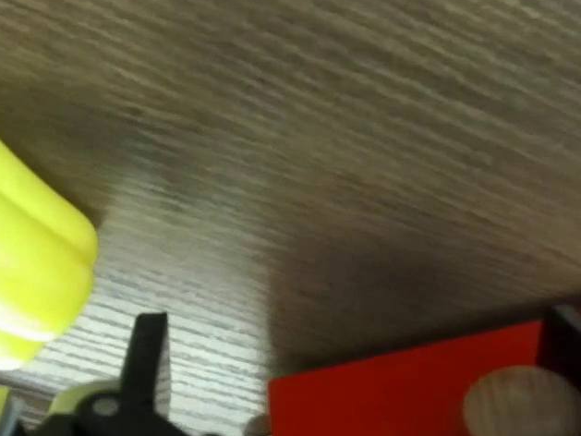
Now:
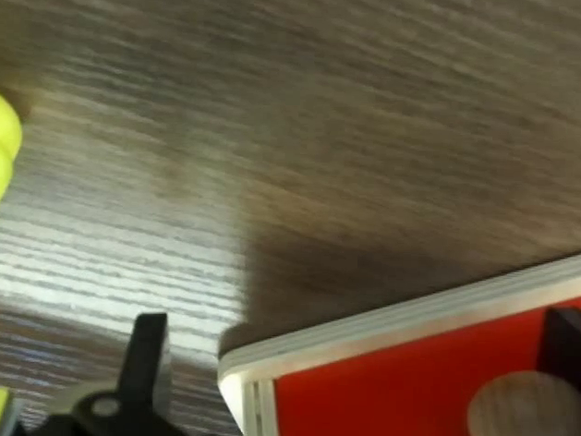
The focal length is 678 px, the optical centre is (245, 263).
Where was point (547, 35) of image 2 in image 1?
[558, 194]
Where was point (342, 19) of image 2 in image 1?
[383, 170]
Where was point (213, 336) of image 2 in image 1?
[241, 427]
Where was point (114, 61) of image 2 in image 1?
[182, 190]
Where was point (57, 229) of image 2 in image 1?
[112, 325]
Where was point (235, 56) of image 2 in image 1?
[288, 193]
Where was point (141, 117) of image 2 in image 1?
[200, 236]
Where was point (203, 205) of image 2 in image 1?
[246, 313]
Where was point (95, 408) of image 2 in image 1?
on the gripper
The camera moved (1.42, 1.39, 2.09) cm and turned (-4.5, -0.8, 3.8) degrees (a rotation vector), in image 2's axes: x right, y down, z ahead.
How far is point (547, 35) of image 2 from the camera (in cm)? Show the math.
Match in image 1: (558, 194)
Lens distortion: small
Without the rotation = (558, 194) rotated by (4.5, 0.8, -3.8) degrees = (566, 118)
Disparity in y = 118 - 35 = 83 px
Pixels from centre = 118 - 263 = -145 px
Depth = (focal length * move down - pixels from centre * move ahead) / disparity = (678 * 1.39 - (-145) * 2.09) / 83 = (942.42 - (-303.05)) / 83 = 1245.47 / 83 = 15.0 cm
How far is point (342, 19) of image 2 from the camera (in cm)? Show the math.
Match in image 1: (383, 170)
Lens distortion: small
Without the rotation = (383, 170) rotated by (4.5, 0.8, -3.8) degrees = (387, 105)
Disparity in y = 105 - 19 = 86 px
Pixels from centre = 105 - 263 = -158 px
Depth = (focal length * move down - pixels from centre * move ahead) / disparity = (678 * 1.39 - (-158) * 2.09) / 86 = (942.42 - (-330.22)) / 86 = 1272.64 / 86 = 14.8 cm
